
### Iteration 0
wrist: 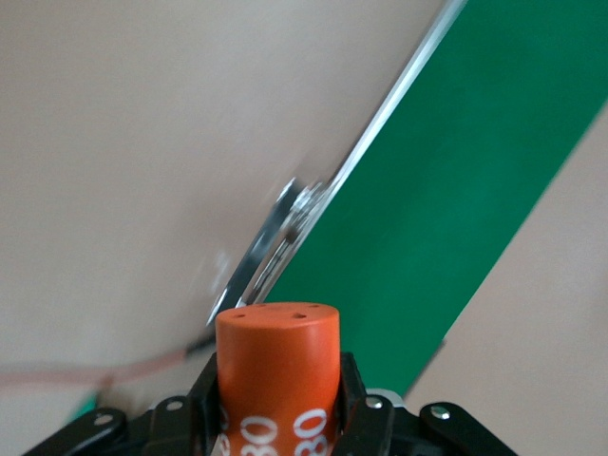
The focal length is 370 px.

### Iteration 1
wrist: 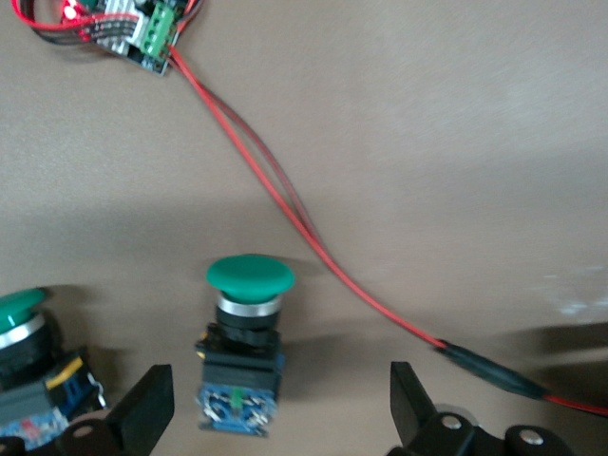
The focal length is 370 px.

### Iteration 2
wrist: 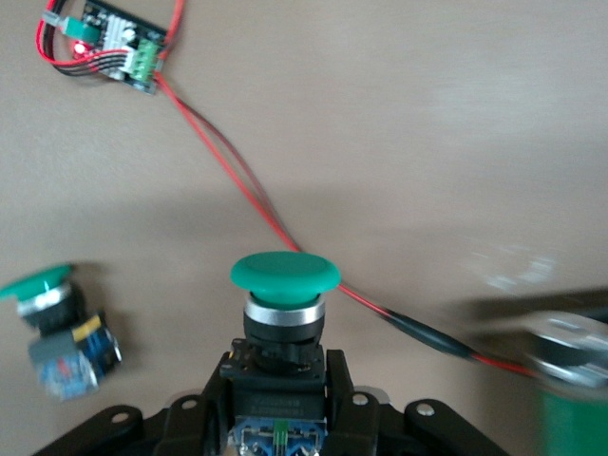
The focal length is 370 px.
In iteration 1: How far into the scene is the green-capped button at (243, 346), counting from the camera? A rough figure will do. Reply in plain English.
The camera's distance to the green-capped button at (243, 346) comes out to 0.16 metres.

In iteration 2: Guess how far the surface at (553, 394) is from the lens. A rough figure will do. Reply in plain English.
The photo places the surface at (553, 394) at a depth of 0.16 metres.


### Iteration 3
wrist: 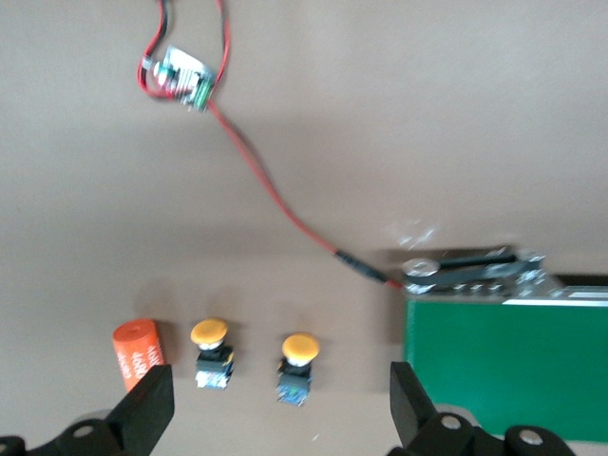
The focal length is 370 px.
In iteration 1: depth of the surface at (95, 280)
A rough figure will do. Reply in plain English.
The scene depth at the surface at (95, 280) is 0.18 metres.

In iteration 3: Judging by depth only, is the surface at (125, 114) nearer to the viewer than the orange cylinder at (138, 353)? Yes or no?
Yes.


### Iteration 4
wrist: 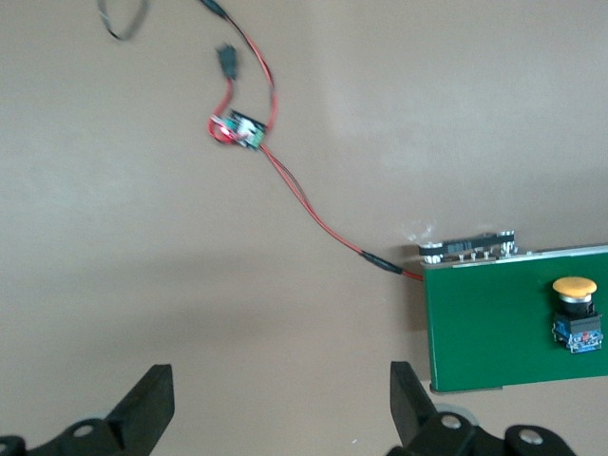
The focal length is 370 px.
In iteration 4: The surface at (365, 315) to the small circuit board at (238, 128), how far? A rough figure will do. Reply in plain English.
The actual distance between the surface at (365, 315) and the small circuit board at (238, 128) is close to 0.29 metres.

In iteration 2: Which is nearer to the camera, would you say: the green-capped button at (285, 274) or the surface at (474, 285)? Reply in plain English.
Comparing the green-capped button at (285, 274) with the surface at (474, 285), the nearer to the camera is the green-capped button at (285, 274).

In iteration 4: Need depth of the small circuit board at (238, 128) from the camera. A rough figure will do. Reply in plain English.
Along the camera's viewing axis, the small circuit board at (238, 128) is 0.46 metres out.

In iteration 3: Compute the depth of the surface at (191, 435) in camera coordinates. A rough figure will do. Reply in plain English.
From the look of it, the surface at (191, 435) is 0.51 metres from the camera.

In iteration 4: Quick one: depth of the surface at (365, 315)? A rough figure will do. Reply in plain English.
The estimated depth of the surface at (365, 315) from the camera is 0.49 metres.

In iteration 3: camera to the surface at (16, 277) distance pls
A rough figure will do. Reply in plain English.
The camera sees the surface at (16, 277) at a depth of 0.44 metres.

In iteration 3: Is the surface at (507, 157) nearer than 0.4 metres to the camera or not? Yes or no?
Yes.

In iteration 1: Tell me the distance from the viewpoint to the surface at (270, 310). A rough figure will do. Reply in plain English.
From where the picture was taken, the surface at (270, 310) is about 0.16 metres away.

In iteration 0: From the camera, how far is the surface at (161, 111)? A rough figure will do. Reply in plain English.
The surface at (161, 111) lies at roughly 0.30 metres from the camera.

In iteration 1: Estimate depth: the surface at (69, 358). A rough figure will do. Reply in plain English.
The camera's distance to the surface at (69, 358) comes out to 0.18 metres.

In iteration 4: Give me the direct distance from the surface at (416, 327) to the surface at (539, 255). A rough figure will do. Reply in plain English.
The surface at (416, 327) and the surface at (539, 255) are 0.17 metres apart.

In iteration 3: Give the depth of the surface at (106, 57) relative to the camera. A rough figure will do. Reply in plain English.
From the lens, the surface at (106, 57) is about 0.34 metres away.

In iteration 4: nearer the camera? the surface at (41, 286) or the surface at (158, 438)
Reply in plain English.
Weighing the surface at (41, 286) against the surface at (158, 438) for camera distance, the nearer is the surface at (158, 438).

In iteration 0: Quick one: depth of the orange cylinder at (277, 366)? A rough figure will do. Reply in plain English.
The camera is separated from the orange cylinder at (277, 366) by 0.11 metres.

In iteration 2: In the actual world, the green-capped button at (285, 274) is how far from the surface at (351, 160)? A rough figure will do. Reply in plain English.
The straight-line distance between the green-capped button at (285, 274) and the surface at (351, 160) is 0.10 metres.

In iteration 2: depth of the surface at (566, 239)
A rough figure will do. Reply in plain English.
From the lens, the surface at (566, 239) is about 0.20 metres away.

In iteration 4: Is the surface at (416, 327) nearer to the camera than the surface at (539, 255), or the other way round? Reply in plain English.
The surface at (539, 255) and the surface at (416, 327) differ in depth, and the closer of them is the surface at (539, 255).

